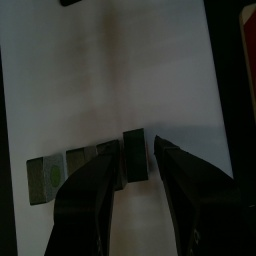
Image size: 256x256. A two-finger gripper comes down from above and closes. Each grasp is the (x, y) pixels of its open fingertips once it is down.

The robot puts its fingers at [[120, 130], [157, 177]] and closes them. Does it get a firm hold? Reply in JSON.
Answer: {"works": true}

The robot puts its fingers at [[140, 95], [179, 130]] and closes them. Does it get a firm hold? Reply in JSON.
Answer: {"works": false, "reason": "misses"}

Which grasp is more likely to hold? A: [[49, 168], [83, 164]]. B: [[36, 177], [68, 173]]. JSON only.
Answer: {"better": "B", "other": "finger_hits_object"}

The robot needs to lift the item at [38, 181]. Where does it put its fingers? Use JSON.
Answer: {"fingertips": [[51, 207], [57, 144]]}

